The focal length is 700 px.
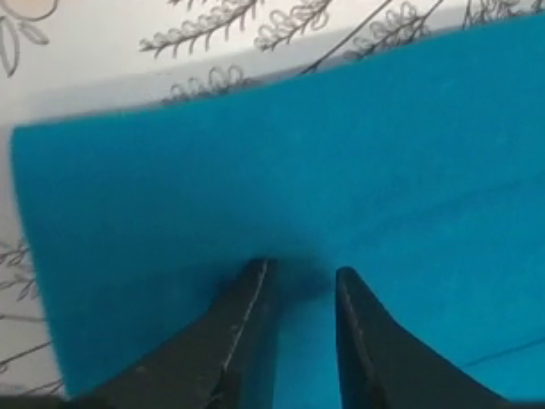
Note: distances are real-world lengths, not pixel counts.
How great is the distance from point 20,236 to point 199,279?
3.6 centimetres

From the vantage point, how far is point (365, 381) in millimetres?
86

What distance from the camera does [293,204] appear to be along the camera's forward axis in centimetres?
14.7

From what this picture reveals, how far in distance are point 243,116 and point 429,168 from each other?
0.143 feet

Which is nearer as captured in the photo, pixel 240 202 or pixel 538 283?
pixel 240 202

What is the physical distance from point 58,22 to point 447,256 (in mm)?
98

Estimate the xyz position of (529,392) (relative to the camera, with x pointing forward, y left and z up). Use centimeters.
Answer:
(18.8, -7.0, -5.1)

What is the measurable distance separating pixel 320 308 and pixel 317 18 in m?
0.064

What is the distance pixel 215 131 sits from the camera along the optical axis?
0.447 feet

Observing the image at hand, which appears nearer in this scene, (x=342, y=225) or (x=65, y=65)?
(x=65, y=65)

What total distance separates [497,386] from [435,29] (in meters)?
0.097

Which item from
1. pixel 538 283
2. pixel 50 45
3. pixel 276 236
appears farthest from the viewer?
pixel 538 283

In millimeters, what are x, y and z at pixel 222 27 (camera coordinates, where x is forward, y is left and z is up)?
(135, 9, 34)

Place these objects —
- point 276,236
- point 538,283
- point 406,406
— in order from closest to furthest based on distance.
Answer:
1. point 406,406
2. point 276,236
3. point 538,283

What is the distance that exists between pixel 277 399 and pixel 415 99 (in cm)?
7.6

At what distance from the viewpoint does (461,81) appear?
14.6cm

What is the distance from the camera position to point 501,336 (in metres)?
0.177

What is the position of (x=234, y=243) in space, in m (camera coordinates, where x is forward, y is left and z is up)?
(0.147, 0.008, -0.008)

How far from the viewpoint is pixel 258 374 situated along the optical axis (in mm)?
105

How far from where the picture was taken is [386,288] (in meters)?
0.162

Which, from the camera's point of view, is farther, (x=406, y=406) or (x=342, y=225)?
(x=342, y=225)

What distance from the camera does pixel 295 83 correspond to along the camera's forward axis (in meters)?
0.138

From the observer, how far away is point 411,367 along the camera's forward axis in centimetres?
8.9
